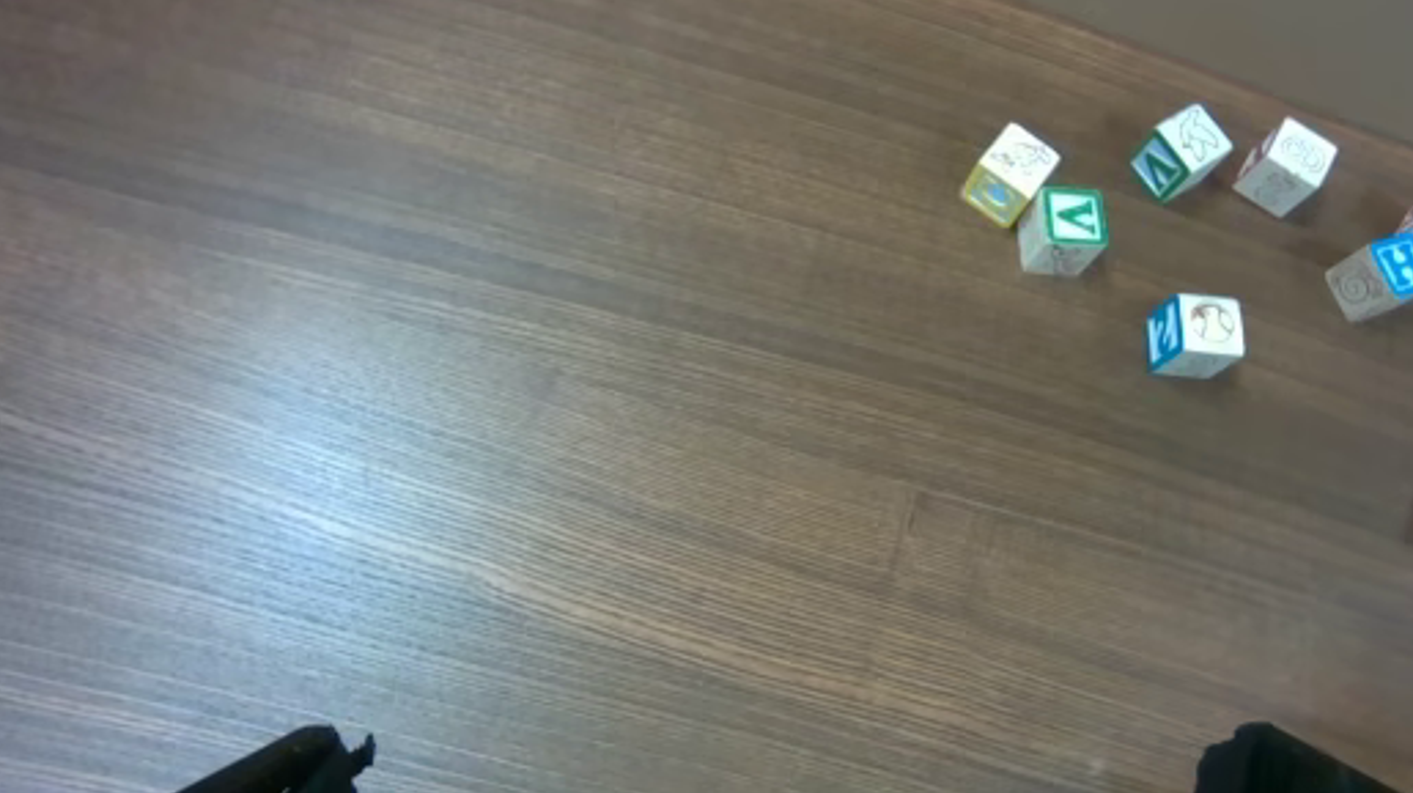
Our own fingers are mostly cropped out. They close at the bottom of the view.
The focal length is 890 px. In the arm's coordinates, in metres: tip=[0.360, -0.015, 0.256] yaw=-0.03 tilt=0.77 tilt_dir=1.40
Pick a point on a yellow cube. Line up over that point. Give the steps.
Yellow cube: pixel (1005, 179)
Going straight down, the gripper lands at: (690, 751)
Gap right in the picture ~ 0.134 m
Gap up in the picture ~ 0.258 m
Picture right, in the arm's axes = (cos(yaw), sin(yaw)) = (cos(-0.03), sin(-0.03)) = (1.000, -0.030)
Picture up, in the arm's axes = (-sin(yaw), cos(yaw)) = (0.030, 1.000)
Move = gap right * picture right + gap up * picture up = 0.134 * (1.000, -0.030) + 0.258 * (0.030, 1.000) = (0.142, 0.254) m
Target = tip + move = (0.360, -0.015) + (0.142, 0.254) = (0.502, 0.239) m
Distance to move = sqrt(0.142**2 + 0.254**2) = 0.291 m
Lined up to begin with (within 0.02 m)? 0.291 >= 0.02, so no
